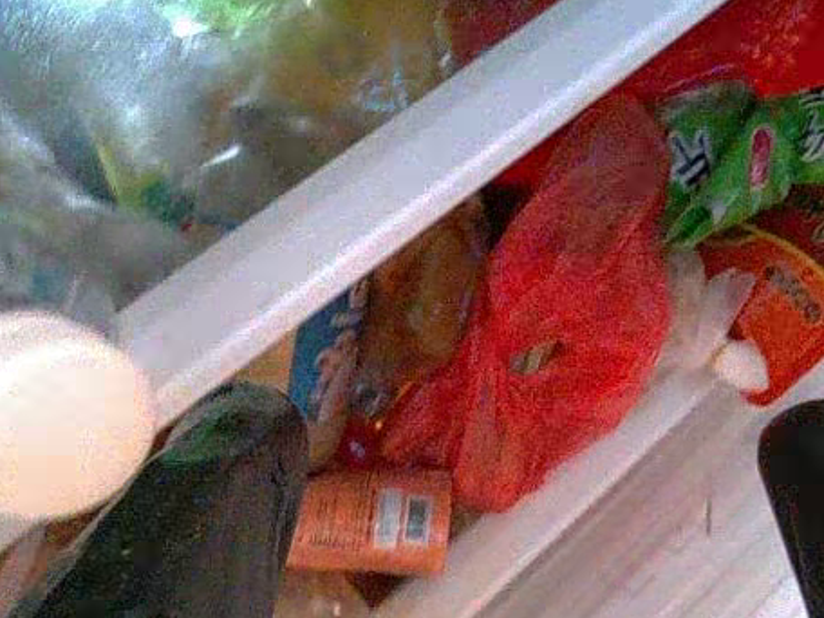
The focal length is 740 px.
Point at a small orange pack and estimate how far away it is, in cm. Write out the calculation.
Location: (369, 523)
Edges: (369, 472), (369, 573)
Size in the image = 573 - 472 = 101 px
Physical size ≈ 4.1 cm
Depth = focal length × physical size / size in the image = 740 × 4.1 / 101 = 30.0 cm
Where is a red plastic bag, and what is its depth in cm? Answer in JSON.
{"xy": [562, 306], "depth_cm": 30.6}
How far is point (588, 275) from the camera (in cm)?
30.5
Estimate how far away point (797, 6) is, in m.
0.300
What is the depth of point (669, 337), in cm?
33.7
